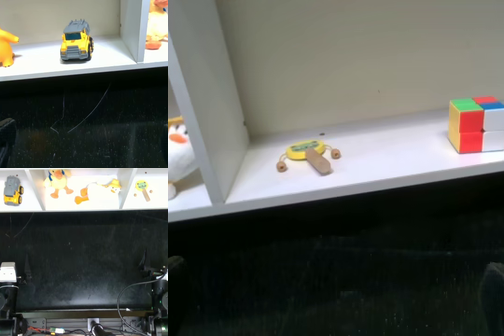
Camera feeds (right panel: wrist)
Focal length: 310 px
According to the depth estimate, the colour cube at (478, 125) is 32.6 cm from the camera.
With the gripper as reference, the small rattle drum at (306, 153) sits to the left.
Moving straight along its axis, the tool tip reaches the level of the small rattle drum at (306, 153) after 26.3 cm.
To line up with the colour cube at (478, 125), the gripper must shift right.
